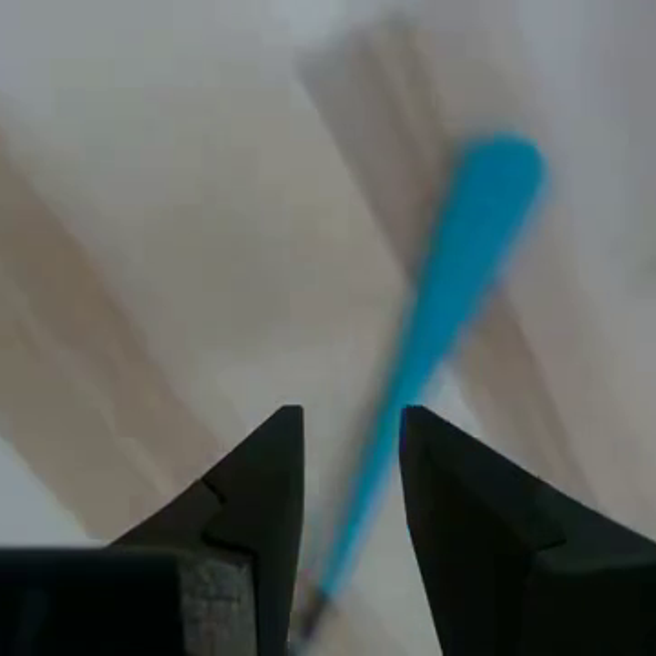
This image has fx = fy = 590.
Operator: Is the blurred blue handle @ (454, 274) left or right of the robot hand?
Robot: right
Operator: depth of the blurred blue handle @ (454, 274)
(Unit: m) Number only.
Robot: 0.132
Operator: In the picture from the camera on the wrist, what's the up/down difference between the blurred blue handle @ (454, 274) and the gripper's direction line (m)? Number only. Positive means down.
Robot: -0.021
